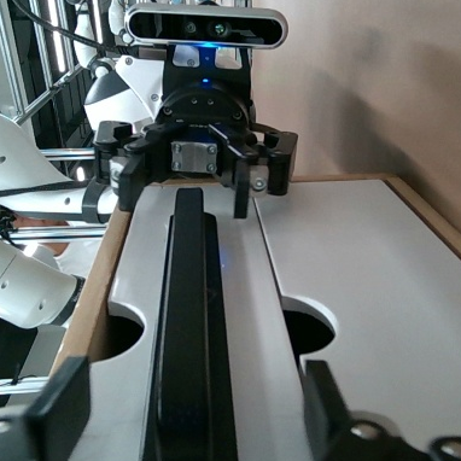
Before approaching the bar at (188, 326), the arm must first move 3 mm left and 20 mm up.
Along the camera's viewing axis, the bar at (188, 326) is 158 mm out.
